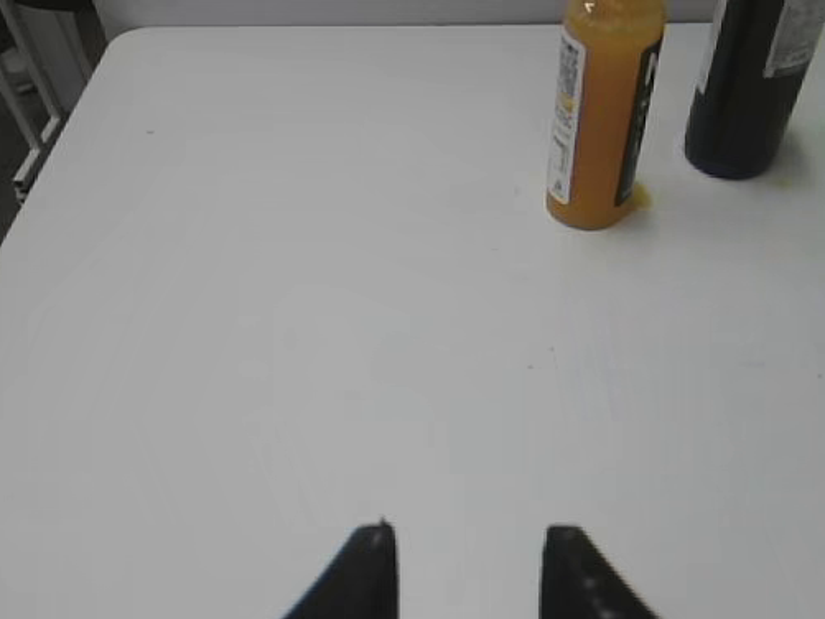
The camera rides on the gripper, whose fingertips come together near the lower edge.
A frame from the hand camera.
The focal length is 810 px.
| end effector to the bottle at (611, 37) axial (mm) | 306 |
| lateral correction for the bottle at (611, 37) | right |
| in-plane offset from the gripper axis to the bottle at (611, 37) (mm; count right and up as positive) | (69, 86) |
